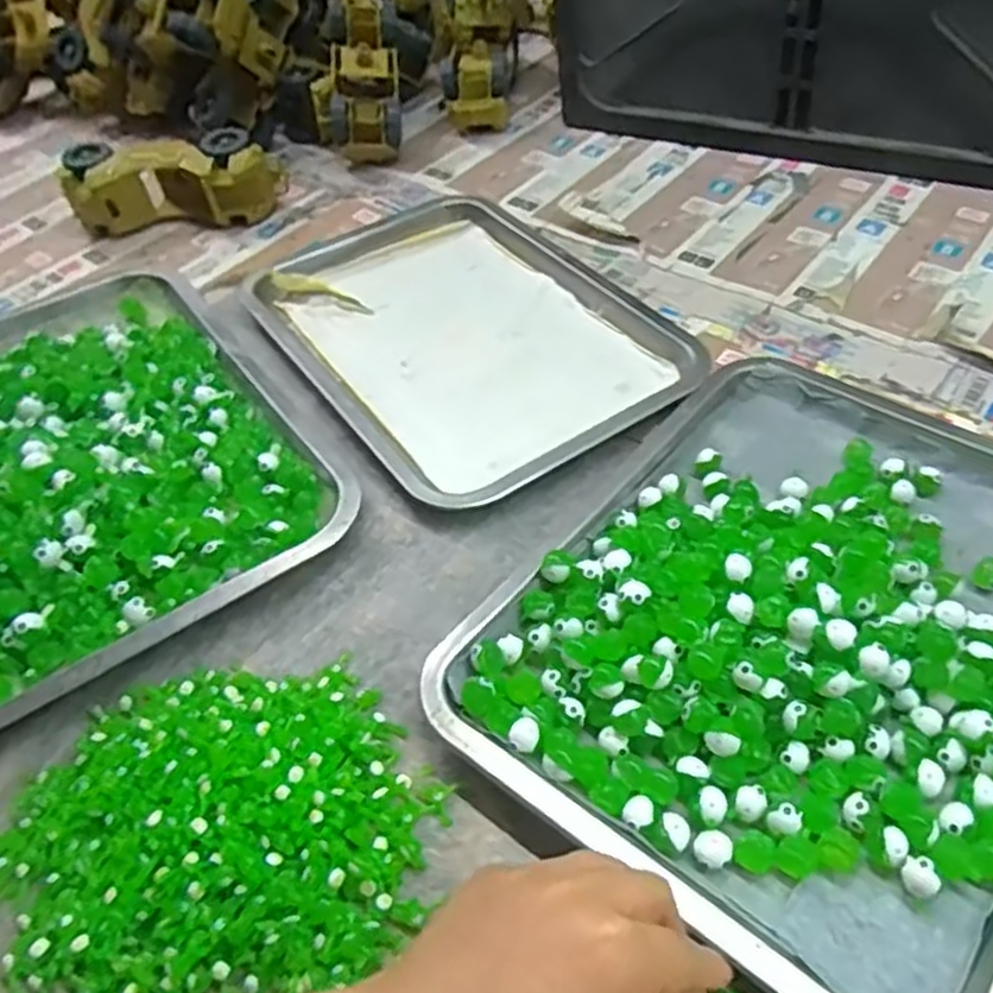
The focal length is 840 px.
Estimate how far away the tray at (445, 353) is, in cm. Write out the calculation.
Edges: (240, 297), (708, 370)
True size ≈ 32.7 cm
Size in pixels = √((708 − 240)² + (370 − 297)²) = 474 px
Distance = focal length × true size / size in pixels = 840 × 32.7 / 474 = 57.9 cm
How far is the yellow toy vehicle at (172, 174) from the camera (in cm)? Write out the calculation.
Edges: (62, 193), (285, 170)
True size ≈ 18.7 cm
Size in pixels = √((285 − 62)² + (193 − 170)²) = 224 px
Distance = focal length × true size / size in pixels = 840 × 18.7 / 224 = 70.1 cm
